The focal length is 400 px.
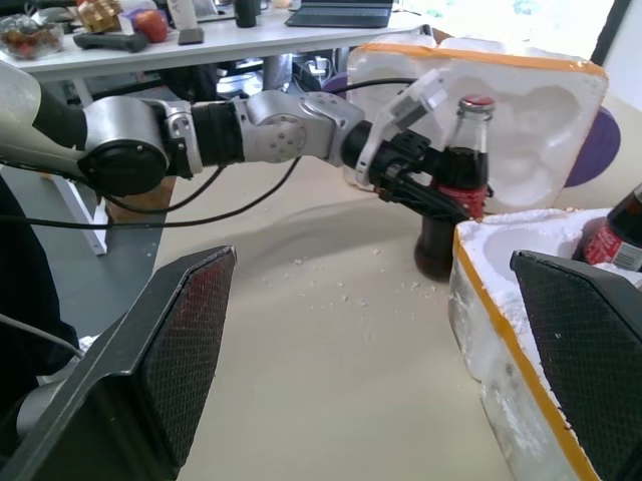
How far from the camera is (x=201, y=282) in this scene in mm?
78

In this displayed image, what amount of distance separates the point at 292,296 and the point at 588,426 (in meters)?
0.339

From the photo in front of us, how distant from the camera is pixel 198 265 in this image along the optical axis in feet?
0.271

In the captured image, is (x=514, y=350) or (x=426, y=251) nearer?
(x=514, y=350)

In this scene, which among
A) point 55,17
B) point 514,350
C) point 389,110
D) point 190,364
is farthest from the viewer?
point 55,17

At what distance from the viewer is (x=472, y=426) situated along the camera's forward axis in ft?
0.965

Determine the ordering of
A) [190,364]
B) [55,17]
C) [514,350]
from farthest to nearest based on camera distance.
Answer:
[55,17] → [514,350] → [190,364]

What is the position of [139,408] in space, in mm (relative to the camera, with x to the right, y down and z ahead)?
(-27, 25, 59)

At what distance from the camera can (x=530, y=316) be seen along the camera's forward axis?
3.72 inches

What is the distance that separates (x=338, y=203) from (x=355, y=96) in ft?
0.444

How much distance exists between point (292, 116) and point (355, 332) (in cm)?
20.7

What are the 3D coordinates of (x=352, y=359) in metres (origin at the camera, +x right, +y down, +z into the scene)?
(0.032, 0.104, 0.344)

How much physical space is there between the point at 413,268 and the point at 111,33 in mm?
1148

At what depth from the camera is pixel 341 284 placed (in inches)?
16.19

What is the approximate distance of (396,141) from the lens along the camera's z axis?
1.207ft

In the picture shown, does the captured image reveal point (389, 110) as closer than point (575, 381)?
No

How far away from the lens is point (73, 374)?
0.189 feet

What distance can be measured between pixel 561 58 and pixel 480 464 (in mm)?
367

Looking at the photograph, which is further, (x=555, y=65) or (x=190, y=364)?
(x=555, y=65)

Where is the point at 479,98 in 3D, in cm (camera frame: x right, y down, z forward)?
(14.2, -12.2, 34.0)

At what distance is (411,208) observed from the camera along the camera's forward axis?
14.80 inches

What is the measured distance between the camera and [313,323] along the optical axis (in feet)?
1.228

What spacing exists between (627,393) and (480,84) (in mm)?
390
